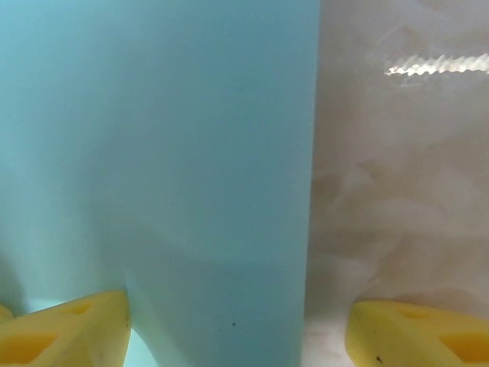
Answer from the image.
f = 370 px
claw alignment to the light-blue paper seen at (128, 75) (centimeters; count left and up as positive): (+2.2, +5.7)
depth to the light-blue paper (centimeters): 7.0
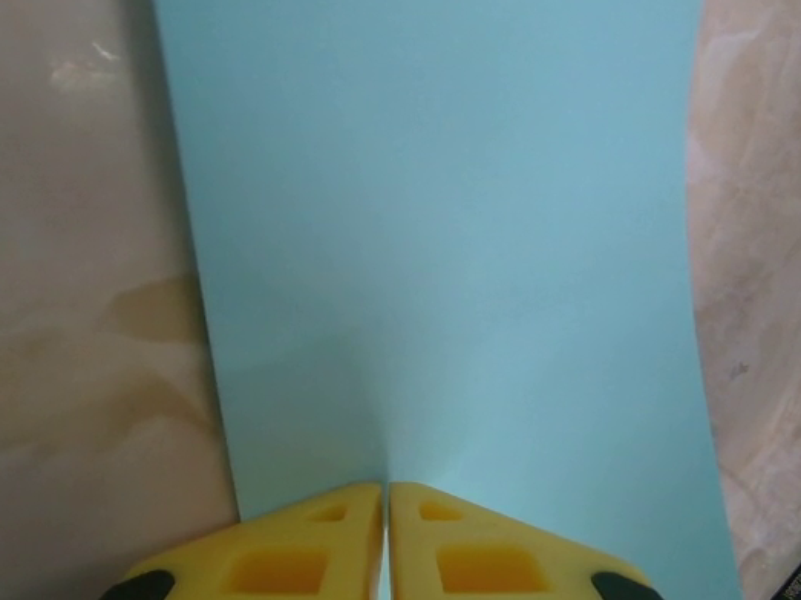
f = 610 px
claw alignment to the paper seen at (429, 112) (centimeters; positive means left and up): (-0.6, +5.9)
depth to the paper (centimeters): 7.5
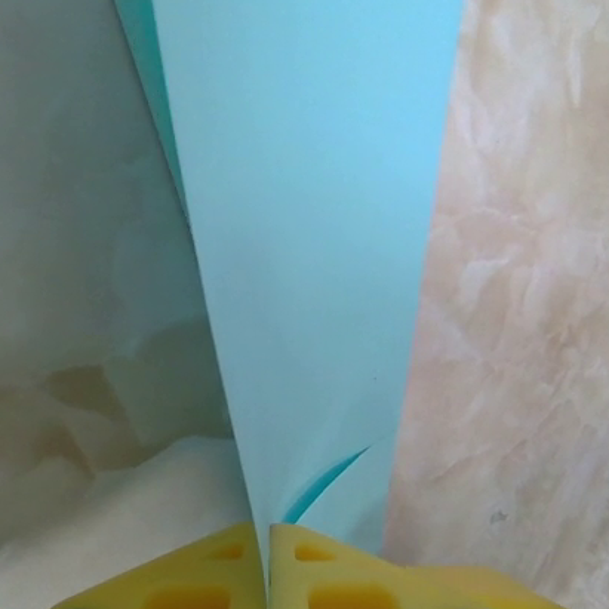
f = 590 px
claw alignment to the light-blue paper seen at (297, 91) (centimeters; count left and up as positive): (-0.4, +6.6)
depth to the light-blue paper (centimeters): 10.3
